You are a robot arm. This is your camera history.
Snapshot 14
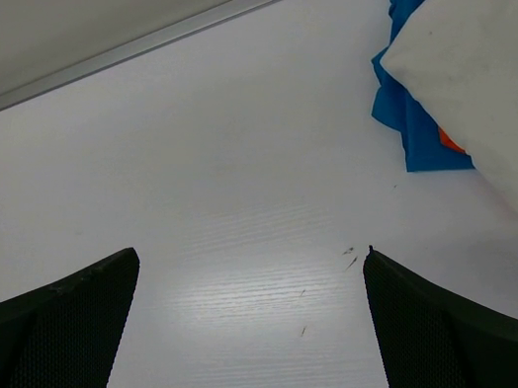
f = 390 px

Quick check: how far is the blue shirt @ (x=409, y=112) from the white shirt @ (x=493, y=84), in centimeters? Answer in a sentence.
The distance from the blue shirt @ (x=409, y=112) to the white shirt @ (x=493, y=84) is 7.8 cm.
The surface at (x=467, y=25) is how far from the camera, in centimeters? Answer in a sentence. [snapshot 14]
The camera sees the surface at (x=467, y=25) at a depth of 27.6 cm.
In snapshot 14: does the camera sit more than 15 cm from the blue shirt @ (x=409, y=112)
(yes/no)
Yes
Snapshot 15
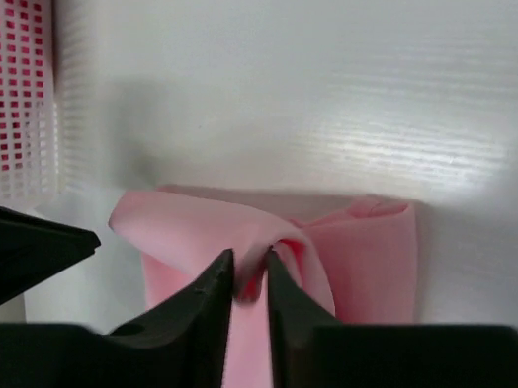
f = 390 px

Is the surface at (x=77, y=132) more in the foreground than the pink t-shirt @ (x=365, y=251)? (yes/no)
No
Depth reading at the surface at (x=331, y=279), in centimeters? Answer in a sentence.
The camera is separated from the surface at (x=331, y=279) by 18.7 cm.
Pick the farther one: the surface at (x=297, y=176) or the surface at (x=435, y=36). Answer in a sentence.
Between the surface at (x=297, y=176) and the surface at (x=435, y=36), the more distant from the lens is the surface at (x=297, y=176).
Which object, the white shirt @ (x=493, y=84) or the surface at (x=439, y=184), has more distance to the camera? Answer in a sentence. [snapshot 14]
Seen from the camera, of the white shirt @ (x=493, y=84) and the surface at (x=439, y=184) the further one is the surface at (x=439, y=184).
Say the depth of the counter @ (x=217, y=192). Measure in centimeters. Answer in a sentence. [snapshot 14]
The distance from the camera to the counter @ (x=217, y=192) comes out to 42.7 cm.
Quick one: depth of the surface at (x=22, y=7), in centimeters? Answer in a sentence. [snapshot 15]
The camera is separated from the surface at (x=22, y=7) by 37.5 cm.
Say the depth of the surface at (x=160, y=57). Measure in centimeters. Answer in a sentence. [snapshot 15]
The distance from the camera to the surface at (x=160, y=57) is 29.7 cm.
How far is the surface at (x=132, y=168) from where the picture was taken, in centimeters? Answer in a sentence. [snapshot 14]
Along the camera's viewing axis, the surface at (x=132, y=168) is 47.8 cm out.
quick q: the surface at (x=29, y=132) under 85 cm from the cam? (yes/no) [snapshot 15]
Yes
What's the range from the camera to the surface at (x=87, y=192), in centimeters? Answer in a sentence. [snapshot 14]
The camera is separated from the surface at (x=87, y=192) by 49.8 cm.
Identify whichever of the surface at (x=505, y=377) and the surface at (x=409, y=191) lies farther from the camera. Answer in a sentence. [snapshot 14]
Seen from the camera, of the surface at (x=505, y=377) and the surface at (x=409, y=191) the further one is the surface at (x=409, y=191).
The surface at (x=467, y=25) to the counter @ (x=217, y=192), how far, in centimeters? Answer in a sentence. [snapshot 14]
The estimated distance from the counter @ (x=217, y=192) to the surface at (x=467, y=25) is 27.3 cm.
